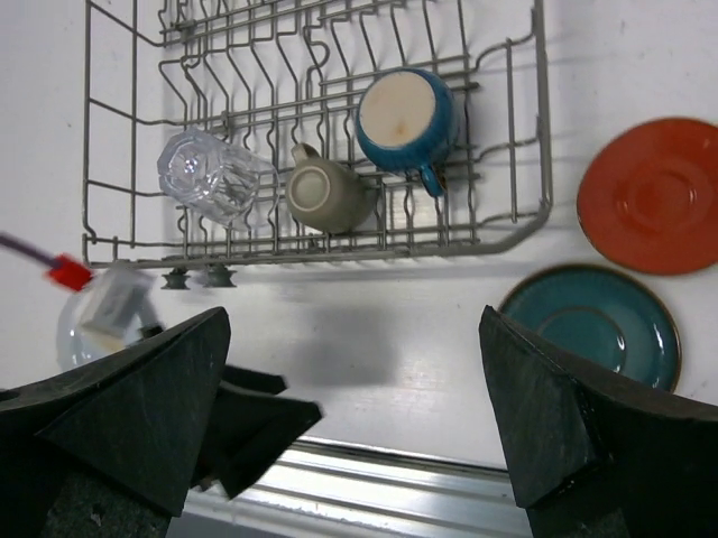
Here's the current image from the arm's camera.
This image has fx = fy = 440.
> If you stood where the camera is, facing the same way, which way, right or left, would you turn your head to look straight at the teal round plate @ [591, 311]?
right
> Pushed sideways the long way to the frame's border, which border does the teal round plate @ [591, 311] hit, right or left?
left
